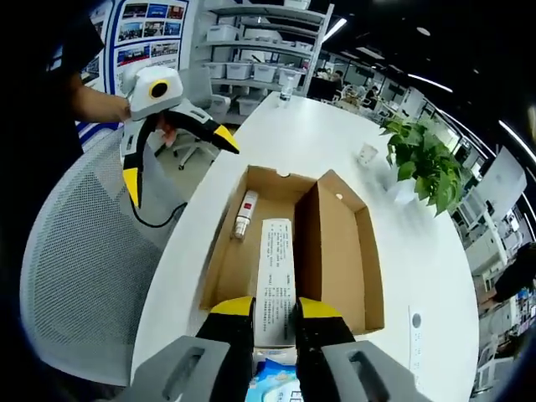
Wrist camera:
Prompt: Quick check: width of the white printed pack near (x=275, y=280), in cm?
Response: Approximately 2.6 cm.

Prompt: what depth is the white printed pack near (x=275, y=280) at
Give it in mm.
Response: Depth: 122 mm.

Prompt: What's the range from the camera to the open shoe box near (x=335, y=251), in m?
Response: Somewhere near 0.286 m.

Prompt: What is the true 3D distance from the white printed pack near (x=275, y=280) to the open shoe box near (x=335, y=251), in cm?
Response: I'd say 19.4 cm.

